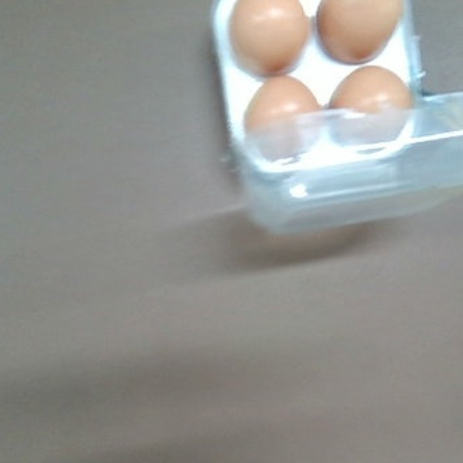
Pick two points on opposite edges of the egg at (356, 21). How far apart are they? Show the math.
Real size: about 3.9 cm
Edges: (317, 21), (399, 21)
Apparent size = 399 - 317 = 82 px
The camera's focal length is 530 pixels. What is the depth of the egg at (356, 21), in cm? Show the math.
Depth = focal length * real size / apparent size = 530 * 3.9 / 82 = 25.2 cm
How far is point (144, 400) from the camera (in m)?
0.319
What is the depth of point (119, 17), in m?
0.288
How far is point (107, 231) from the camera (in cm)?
30.3
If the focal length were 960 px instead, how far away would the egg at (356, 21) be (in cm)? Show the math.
Depth = focal length * real size / apparent size = 960 * 3.9 / 82 = 45.7 cm
